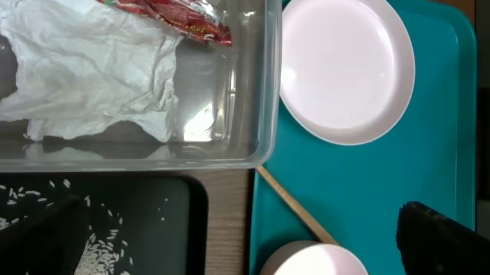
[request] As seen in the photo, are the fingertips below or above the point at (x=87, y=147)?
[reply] The fingertips appear below the point at (x=87, y=147) in the photo.
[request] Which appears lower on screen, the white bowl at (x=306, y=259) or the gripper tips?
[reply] In the shot, the white bowl at (x=306, y=259) appears lower than the gripper tips.
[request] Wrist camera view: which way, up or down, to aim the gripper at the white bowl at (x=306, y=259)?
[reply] That's a move down.
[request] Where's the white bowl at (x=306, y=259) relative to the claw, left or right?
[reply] It's right for the white bowl at (x=306, y=259).
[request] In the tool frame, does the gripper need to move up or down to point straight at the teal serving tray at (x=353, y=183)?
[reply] The gripper should go down.
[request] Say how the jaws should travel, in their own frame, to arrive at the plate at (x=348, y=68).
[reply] It's 12.4 cm right, 6.4 cm down and 29.0 cm forward in the gripper's frame.
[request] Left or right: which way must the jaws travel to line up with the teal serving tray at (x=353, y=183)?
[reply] Right, I think.
